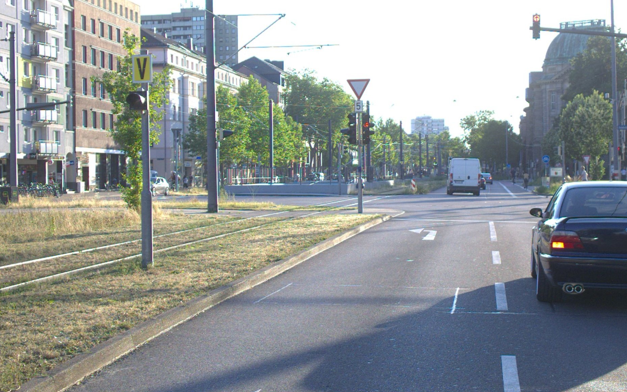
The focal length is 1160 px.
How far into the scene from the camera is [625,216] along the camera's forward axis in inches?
476

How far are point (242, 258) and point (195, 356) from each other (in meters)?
9.06

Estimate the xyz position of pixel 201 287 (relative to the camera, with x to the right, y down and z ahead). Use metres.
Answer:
(-1.35, 1.09, 14.00)

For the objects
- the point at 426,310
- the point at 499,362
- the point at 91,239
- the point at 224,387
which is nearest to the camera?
the point at 224,387

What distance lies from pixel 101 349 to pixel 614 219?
595 centimetres

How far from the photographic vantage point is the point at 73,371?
26.4 ft

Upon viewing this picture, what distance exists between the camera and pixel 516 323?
11.8 m

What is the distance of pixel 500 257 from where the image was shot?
20147 millimetres

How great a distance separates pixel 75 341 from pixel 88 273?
7.49 meters

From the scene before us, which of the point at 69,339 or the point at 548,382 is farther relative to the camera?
the point at 69,339

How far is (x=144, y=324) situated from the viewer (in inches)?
418

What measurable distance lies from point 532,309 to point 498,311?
1.86ft

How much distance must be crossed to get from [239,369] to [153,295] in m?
4.41

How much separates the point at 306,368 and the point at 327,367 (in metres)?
0.22

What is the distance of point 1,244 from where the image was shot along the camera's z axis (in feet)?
78.0

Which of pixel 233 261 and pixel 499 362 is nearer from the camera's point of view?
pixel 499 362

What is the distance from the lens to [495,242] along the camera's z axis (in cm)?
2399

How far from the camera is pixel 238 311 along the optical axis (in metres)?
12.3

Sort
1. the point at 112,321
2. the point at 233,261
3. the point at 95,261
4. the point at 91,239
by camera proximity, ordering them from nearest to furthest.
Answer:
the point at 112,321 < the point at 233,261 < the point at 95,261 < the point at 91,239

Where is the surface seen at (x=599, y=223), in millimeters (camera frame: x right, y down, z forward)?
(3001, 291, 12229)

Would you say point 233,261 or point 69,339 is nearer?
point 69,339

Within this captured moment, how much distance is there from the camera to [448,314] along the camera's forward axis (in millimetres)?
12318

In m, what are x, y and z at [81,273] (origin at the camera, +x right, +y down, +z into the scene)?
(-3.40, 1.12, 17.02)
